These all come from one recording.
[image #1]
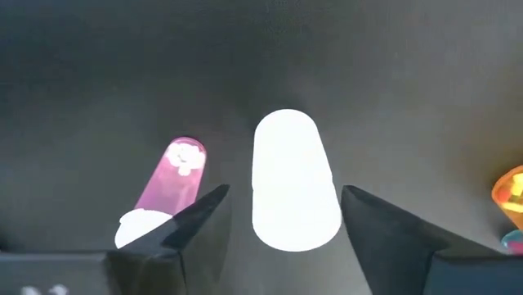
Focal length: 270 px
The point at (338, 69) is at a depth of 5.4 inches.
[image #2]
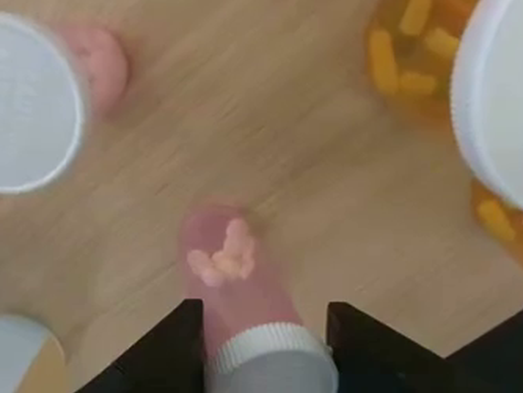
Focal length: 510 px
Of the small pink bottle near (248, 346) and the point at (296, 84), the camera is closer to the small pink bottle near (248, 346).
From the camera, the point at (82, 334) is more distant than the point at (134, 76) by 0.9 inches.
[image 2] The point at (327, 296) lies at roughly 6.5 inches from the camera.
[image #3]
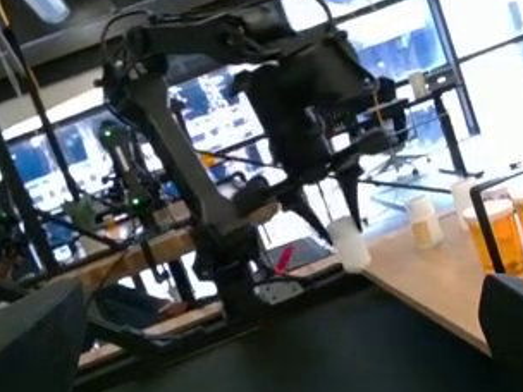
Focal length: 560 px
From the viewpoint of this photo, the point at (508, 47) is 168.0 inches away.
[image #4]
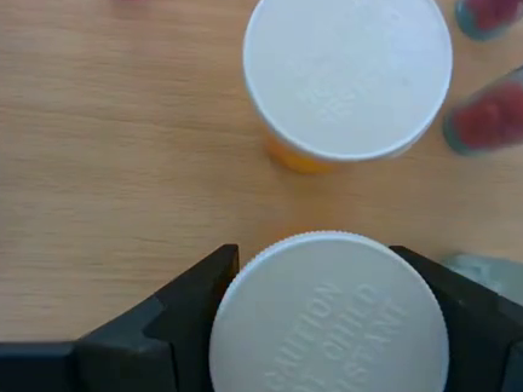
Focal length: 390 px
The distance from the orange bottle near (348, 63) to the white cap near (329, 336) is 2.2 inches.
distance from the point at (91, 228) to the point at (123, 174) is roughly 0.9 inches
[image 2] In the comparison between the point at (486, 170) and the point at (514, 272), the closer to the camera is the point at (486, 170).
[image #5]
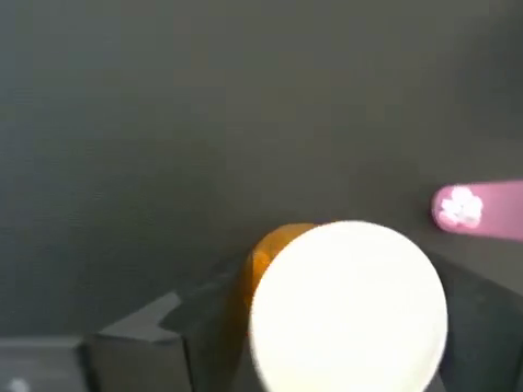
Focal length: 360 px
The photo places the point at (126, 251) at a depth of 5.2 inches.
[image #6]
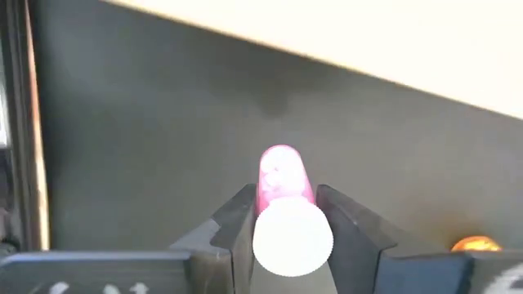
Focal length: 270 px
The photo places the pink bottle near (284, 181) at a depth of 4.1 inches.
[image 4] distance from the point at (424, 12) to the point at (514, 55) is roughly 4.1 inches
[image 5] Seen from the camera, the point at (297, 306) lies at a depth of 2.8 inches.
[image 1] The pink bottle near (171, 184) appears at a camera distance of 4.7 inches.
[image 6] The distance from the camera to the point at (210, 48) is 7.5 inches.
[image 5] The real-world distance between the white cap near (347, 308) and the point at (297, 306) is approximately 0.4 inches.
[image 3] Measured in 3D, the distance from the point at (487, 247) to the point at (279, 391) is 10.1 inches.
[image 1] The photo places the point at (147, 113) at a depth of 5.8 inches.
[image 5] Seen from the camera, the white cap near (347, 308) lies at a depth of 2.8 inches.
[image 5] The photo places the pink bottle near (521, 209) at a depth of 4.4 inches.
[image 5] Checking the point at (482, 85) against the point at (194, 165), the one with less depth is the point at (194, 165).
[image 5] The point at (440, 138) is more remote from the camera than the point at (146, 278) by 1.2 inches.
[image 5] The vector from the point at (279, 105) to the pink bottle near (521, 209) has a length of 3.8 inches.
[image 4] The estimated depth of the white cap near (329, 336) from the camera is 3.1 inches.
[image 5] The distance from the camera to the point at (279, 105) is 5.7 inches.
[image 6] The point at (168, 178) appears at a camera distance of 9.2 inches.
